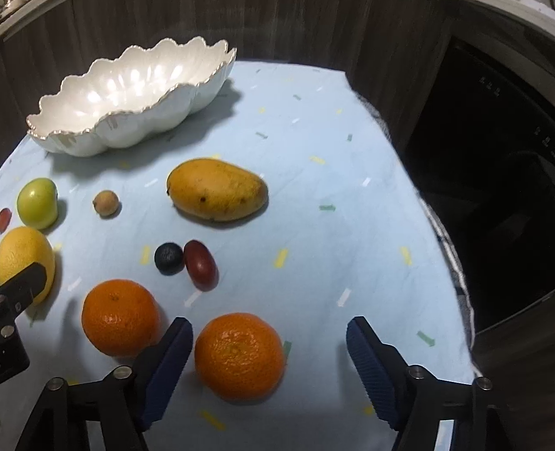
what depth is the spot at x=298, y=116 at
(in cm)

28.7 cm

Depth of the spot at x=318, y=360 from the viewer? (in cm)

13.1 cm

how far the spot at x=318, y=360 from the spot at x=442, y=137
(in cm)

66.5 cm

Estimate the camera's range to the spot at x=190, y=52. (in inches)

12.6 in

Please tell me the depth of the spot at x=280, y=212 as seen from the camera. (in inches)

7.7 in

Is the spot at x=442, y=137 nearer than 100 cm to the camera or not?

yes

